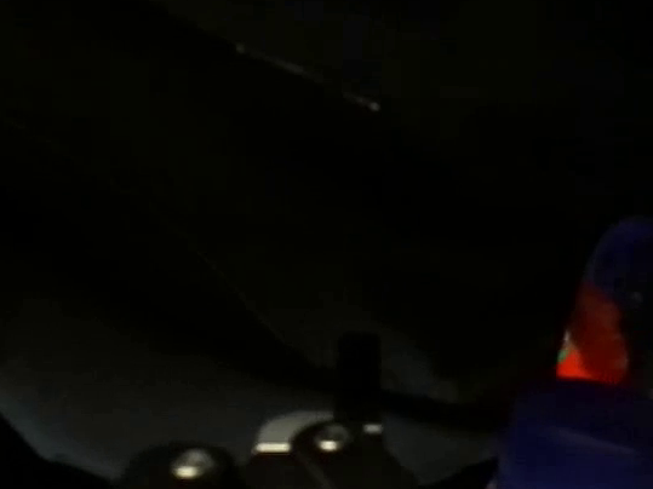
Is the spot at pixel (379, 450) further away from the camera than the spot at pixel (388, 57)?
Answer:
Nope
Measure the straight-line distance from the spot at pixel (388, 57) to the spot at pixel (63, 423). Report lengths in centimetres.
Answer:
9.6
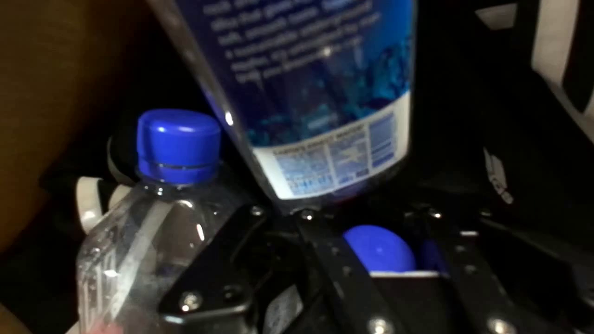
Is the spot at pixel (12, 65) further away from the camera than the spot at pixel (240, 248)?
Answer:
Yep
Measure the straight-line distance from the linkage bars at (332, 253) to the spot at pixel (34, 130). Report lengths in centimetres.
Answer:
15.9
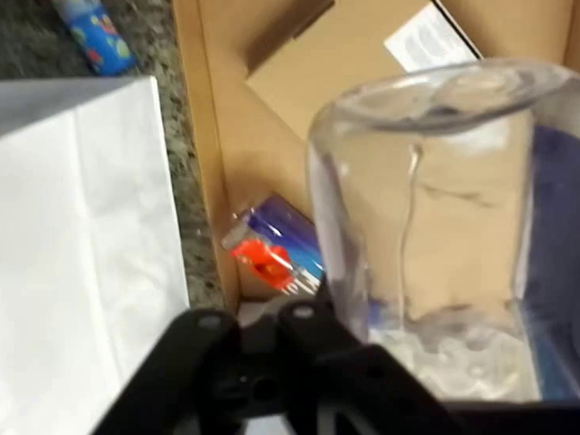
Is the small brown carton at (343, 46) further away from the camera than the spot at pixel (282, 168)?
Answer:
Nope
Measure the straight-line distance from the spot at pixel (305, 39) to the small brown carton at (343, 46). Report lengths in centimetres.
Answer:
3.2
